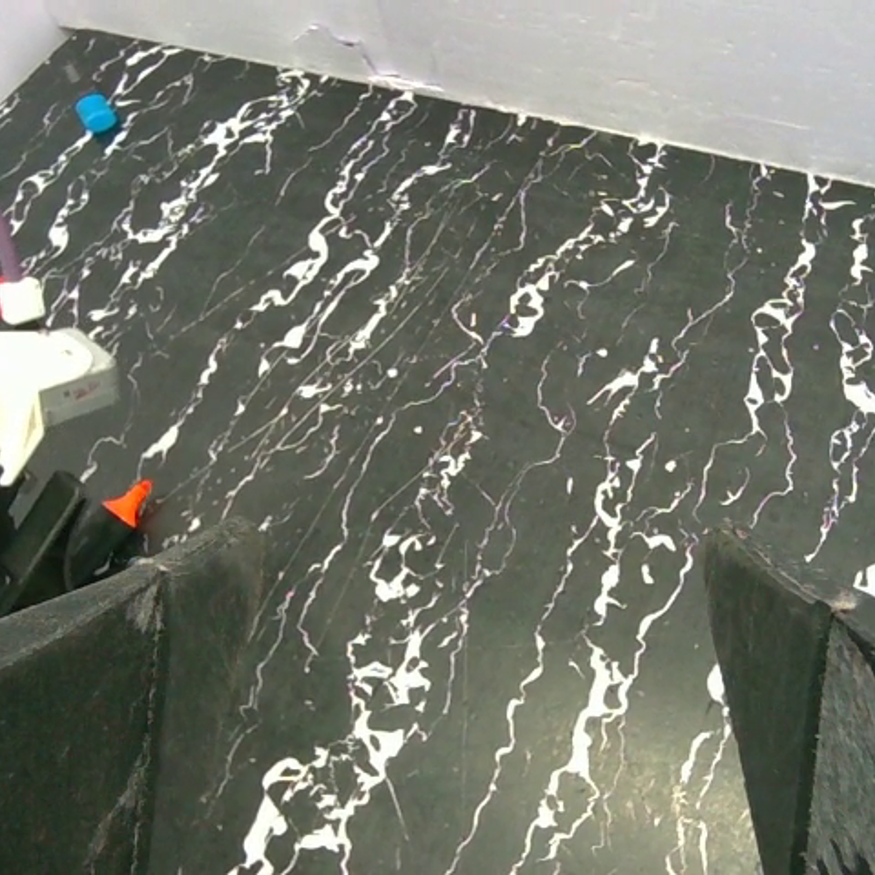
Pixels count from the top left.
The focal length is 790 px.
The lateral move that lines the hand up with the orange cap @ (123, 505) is 22.6 cm left.
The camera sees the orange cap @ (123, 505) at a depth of 46.9 cm.
